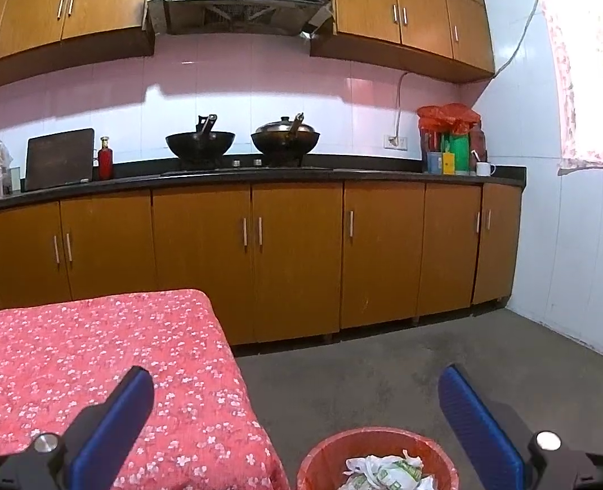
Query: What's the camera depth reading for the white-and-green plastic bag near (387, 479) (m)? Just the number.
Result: 0.50
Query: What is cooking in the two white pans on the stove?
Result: The two pans on the stove are black, not white, and I can't see what, if anything, is in them.
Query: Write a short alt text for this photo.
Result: A robot gripper's view of a kitchen with wooden cabinets, a dark countertop and a cloth-covered surface in front.
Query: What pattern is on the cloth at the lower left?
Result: Small white flowers
